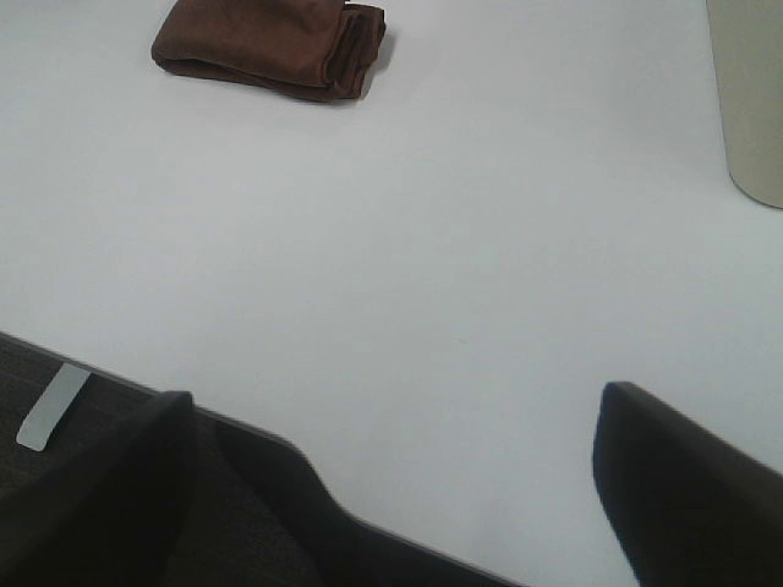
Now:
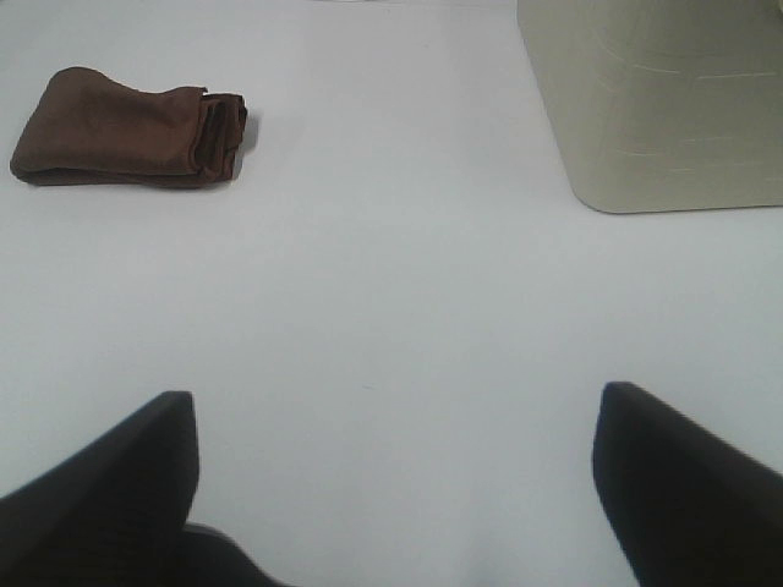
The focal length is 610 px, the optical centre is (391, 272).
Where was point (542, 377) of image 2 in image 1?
[650, 371]
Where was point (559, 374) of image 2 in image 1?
[670, 372]
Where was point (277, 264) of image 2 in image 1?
[390, 196]
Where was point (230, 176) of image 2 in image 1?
[358, 95]
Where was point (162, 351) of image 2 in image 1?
[266, 263]
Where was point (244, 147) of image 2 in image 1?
[376, 66]
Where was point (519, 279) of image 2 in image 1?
[646, 260]
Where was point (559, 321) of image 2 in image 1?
[682, 314]
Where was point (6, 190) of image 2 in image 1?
[145, 74]
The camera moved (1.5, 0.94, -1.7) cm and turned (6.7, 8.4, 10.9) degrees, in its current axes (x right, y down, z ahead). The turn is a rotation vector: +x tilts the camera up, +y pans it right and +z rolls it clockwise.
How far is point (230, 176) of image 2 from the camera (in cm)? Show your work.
Same point in image 1: (358, 95)
Lens distortion: small
Corrected for the turn = (358, 95) rotated by (-6.7, -8.4, -10.9) degrees = (243, 185)
Disparity in x = 243 - 230 = 13 px
Pixels from centre = 243 - 391 = -148 px
Depth = (focal length * move right - pixels from centre * move ahead) / disparity = (610 * 1.5 - (-148) * (-1.7)) / 13 = (915 - 251.6) / 13 = 663.4 / 13 = 51.0 cm
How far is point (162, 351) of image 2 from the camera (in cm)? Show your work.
Same point in image 1: (266, 263)
Lens distortion: small
Corrected for the turn = (266, 263) rotated by (-6.7, -8.4, -10.9) degrees = (176, 369)
Disparity in y = 369 - 351 = 18 px
Pixels from centre = 369 - 272 = 97 px
Depth = (focal length * move down - pixels from centre * move ahead) / disparity = (610 * 0.94 - 97 * (-1.7)) / 18 = (573.4 - (-164.9)) / 18 = 738.3 / 18 = 41.0 cm
